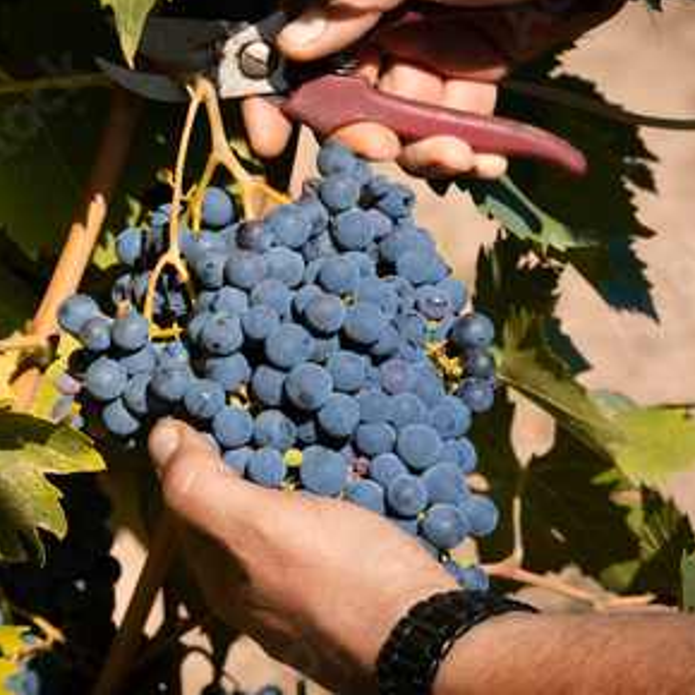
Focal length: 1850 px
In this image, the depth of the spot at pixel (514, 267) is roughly 35.2in.
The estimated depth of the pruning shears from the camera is 30.5in.
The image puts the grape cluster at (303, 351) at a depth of 26.8in.
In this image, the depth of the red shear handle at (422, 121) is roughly 30.6in.
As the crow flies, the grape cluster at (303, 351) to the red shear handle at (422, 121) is 5.7in.
